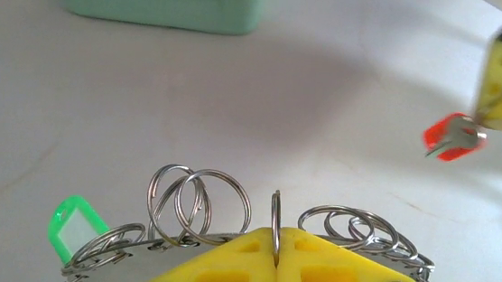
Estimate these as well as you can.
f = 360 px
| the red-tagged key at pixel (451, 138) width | 3 centimeters. |
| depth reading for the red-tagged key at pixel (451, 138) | 18 centimeters. |
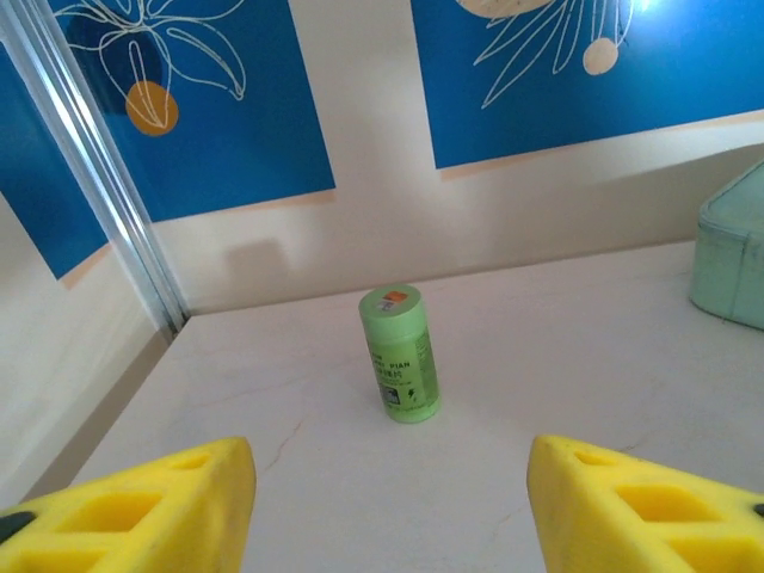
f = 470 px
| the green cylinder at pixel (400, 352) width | 5 centimeters. |
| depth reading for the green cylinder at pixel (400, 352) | 35 centimeters. |
